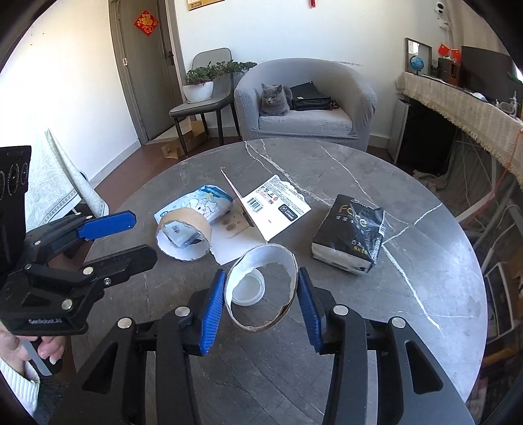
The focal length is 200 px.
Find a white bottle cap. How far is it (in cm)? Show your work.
Location: (247, 291)
Endpoints: (234, 303), (264, 278)
Span in pixels = √((264 − 234)² + (303 − 278)²) = 39 px
True span ≈ 3.0 cm
Depth = focal length × true span ÷ span in pixels = 200 × 3.0 ÷ 39 = 15.4 cm
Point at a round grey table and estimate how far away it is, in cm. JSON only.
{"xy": [409, 262], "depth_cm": 14.7}
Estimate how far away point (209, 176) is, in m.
0.274
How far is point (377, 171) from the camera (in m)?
0.251
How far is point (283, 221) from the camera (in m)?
0.186
